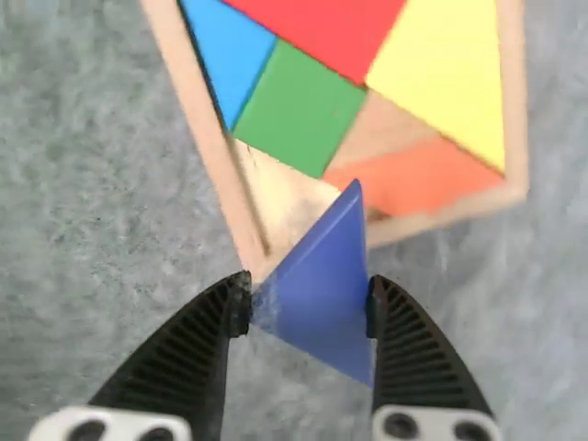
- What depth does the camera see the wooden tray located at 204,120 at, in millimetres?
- 144 mm
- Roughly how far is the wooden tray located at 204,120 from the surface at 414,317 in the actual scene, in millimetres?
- 94 mm
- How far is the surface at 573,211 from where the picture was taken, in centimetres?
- 18.9 cm
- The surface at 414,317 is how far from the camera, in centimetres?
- 11.1 cm
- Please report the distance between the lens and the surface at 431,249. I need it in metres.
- 0.185 m
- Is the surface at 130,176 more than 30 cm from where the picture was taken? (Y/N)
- N
